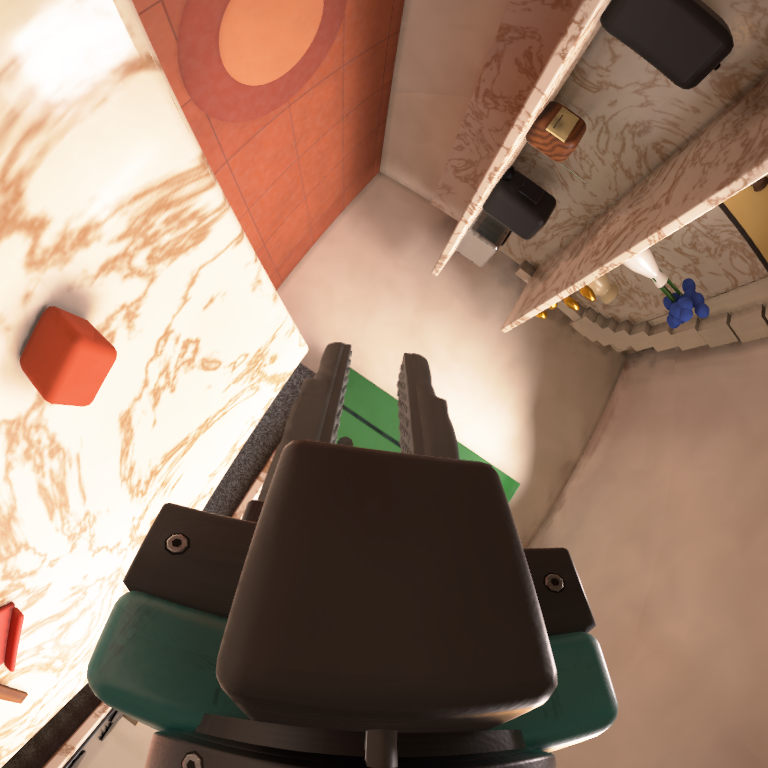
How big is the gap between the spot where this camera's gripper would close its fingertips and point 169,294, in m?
0.25

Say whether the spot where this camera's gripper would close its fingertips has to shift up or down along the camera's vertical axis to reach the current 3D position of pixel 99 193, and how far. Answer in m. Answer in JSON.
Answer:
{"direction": "up", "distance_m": 0.108}

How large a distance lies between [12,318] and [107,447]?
0.23 meters

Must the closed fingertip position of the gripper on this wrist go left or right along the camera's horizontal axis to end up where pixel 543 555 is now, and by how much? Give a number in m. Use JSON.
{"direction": "right", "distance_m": 0.035}

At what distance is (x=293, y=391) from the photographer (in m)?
1.80

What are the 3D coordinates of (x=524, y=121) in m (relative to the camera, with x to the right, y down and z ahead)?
(0.500, -0.935, 1.025)

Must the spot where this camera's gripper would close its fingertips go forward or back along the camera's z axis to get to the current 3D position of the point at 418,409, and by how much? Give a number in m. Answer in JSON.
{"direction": "back", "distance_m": 0.044}

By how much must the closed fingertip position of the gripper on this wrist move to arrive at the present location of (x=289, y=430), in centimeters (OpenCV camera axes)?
(-2.3, 2.2, -6.6)

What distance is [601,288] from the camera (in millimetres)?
2010

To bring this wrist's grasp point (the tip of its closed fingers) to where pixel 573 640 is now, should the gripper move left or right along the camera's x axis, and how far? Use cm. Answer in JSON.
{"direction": "right", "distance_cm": 3.5}

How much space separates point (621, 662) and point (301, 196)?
328.6cm

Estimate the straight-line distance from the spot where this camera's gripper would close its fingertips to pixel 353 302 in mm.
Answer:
2773

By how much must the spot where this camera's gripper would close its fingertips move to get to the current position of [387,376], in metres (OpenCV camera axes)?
(0.031, -0.048, 2.655)

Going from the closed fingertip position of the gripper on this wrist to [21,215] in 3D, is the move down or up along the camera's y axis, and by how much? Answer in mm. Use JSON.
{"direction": "up", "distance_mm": 80}

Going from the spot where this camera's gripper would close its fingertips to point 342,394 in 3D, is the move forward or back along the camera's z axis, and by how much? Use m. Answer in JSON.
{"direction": "back", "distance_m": 0.038}

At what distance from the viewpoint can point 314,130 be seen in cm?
169.9

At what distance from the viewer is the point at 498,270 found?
9.846ft

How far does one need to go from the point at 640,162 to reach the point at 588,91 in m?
0.45

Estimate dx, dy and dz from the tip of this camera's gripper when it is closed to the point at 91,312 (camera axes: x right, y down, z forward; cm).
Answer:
(-21.4, -4.5, 4.5)

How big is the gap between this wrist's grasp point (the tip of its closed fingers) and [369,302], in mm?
2776
